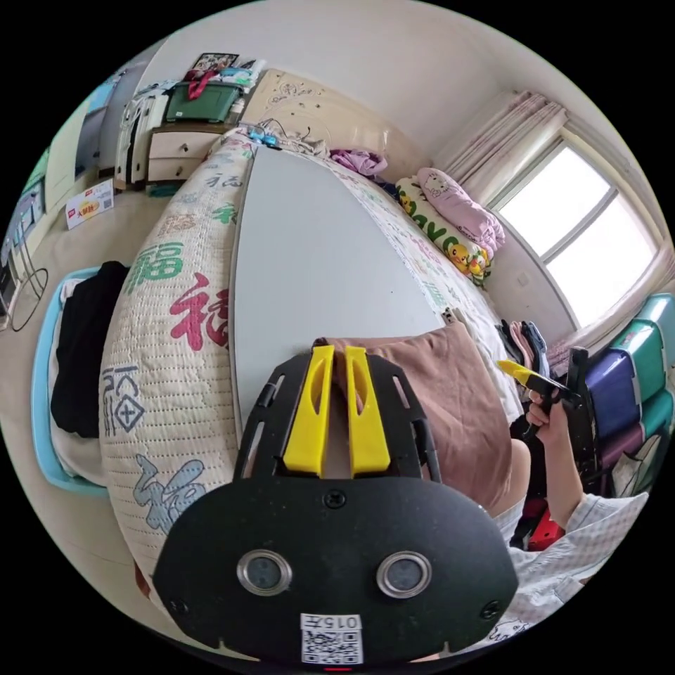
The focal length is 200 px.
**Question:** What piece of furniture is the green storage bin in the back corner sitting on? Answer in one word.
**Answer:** Dresser

**Question:** The grey board at x=309, y=266 or the spot at x=455, y=268: which one is nearer the camera?
**Answer:** The grey board at x=309, y=266.

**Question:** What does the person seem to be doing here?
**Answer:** They seem to be handling or folding clothes using hand-held grippers.

**Question:** In this image, which is closer: the spot at x=242, y=313 or the spot at x=339, y=489?
**Answer:** The spot at x=339, y=489.

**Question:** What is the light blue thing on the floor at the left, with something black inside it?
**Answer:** It is a plastic tub holding dark fabric that looks like clothing.

